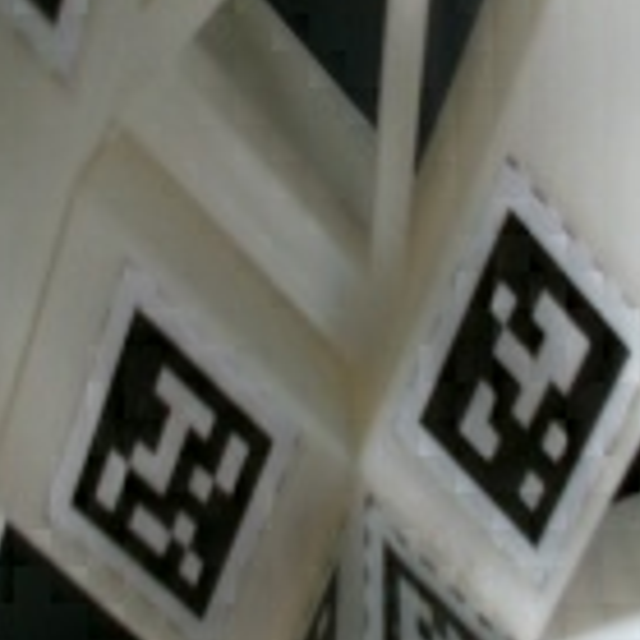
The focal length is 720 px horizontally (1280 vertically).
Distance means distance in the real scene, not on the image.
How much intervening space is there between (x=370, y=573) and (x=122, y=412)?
34 mm

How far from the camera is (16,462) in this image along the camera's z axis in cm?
9.9

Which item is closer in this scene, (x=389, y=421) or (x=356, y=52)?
(x=389, y=421)

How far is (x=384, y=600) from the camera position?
0.278 ft

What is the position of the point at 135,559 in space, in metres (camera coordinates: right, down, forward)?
(-0.025, 0.018, 0.100)

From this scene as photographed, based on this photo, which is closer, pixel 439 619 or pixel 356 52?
pixel 439 619

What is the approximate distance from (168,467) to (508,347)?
0.147 ft

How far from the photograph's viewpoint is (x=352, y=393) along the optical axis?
0.100 m

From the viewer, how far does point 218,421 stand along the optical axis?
95 mm

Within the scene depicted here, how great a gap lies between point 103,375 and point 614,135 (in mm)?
65

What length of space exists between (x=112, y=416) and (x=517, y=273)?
0.172ft

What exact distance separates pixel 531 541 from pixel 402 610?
2.1 centimetres

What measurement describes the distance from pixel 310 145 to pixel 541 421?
39 mm

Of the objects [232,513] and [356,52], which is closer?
[232,513]

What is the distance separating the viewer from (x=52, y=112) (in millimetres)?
90

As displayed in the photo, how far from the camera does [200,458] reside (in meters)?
0.096

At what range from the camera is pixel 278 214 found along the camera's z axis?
96mm

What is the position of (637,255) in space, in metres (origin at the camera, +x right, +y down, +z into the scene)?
(0.039, -0.005, 0.086)

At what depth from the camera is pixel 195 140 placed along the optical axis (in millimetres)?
95

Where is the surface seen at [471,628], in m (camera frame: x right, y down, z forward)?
(0.020, 0.023, 0.094)

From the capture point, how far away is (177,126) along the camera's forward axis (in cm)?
9.5
